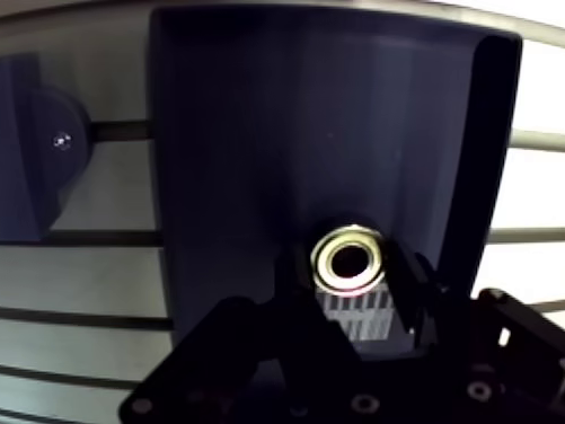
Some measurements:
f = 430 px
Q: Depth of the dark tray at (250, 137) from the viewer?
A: 16.4 cm.
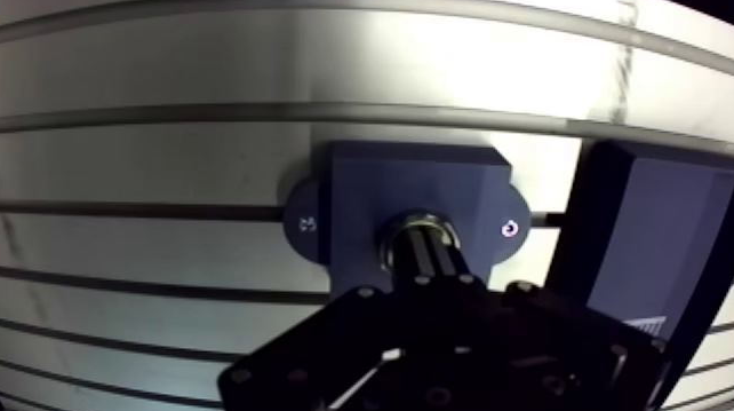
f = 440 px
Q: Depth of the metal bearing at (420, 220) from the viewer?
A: 18.0 cm.
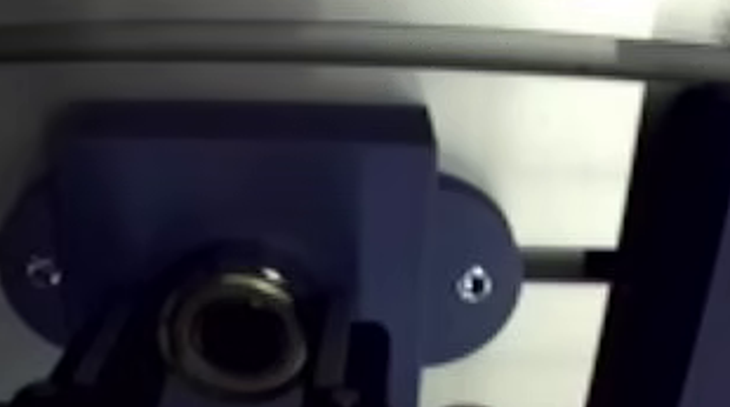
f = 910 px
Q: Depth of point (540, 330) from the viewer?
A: 21.3 cm.
